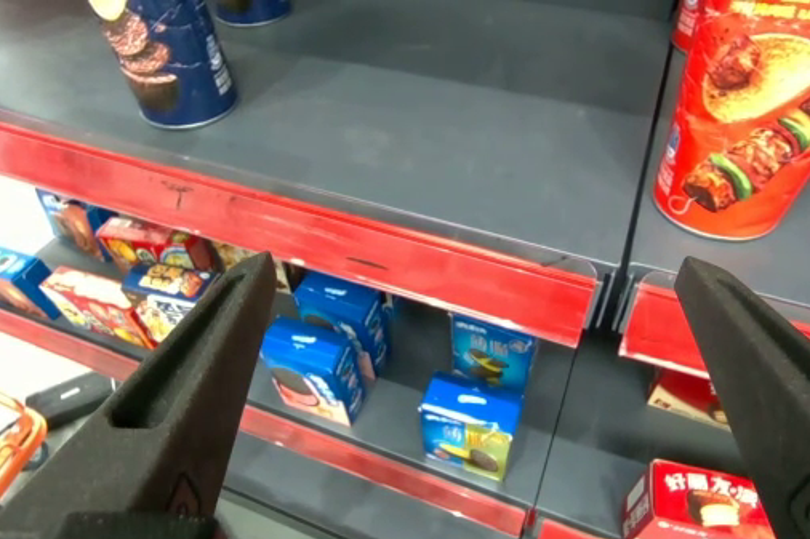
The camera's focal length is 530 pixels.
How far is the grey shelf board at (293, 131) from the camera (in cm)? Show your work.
Actual span: about 40.7 cm
Opposite edges: (44, 131), (647, 131)
Span in pixels = 647 - 44 = 603 px
Depth = focal length * actual span / span in pixels = 530 * 40.7 / 603 = 35.8 cm
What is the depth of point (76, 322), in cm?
74.0
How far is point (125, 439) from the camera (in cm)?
7.3
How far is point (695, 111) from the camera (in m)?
0.244
